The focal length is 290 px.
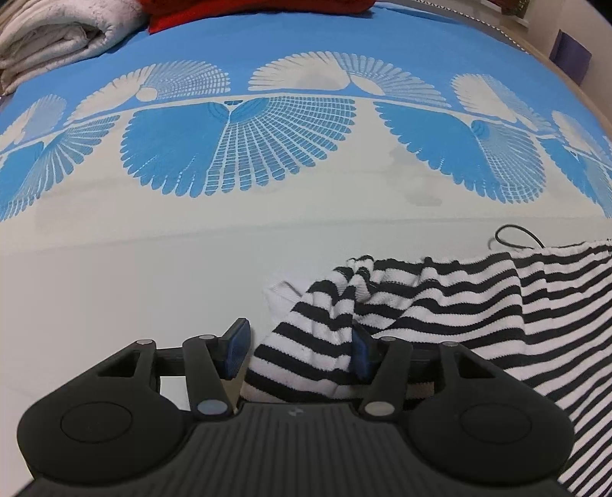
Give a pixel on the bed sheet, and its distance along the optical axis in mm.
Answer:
(134, 275), 188 mm

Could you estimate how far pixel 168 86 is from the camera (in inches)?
12.43

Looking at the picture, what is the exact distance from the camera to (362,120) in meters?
0.279

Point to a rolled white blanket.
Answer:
(57,38)

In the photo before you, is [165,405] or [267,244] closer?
[165,405]

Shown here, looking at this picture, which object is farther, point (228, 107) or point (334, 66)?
point (334, 66)

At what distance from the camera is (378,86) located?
32.2 centimetres

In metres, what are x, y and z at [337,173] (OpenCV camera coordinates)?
(0.033, -0.072, 0.238)

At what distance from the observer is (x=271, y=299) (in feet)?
0.595

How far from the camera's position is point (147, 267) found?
7.54 inches

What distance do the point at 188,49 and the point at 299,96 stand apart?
0.928ft

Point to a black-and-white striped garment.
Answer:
(440, 302)

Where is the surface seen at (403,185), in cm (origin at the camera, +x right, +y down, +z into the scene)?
(9.3, -6.3, 23.5)

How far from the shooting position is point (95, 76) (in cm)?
36.5

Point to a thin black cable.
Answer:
(516,233)

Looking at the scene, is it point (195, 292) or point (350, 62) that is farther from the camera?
point (350, 62)

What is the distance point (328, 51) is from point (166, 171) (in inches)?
13.24

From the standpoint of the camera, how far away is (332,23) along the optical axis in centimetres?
46.2

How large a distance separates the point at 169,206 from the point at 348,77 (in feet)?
0.952

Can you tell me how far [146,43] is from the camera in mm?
423

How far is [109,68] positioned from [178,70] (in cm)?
21.3
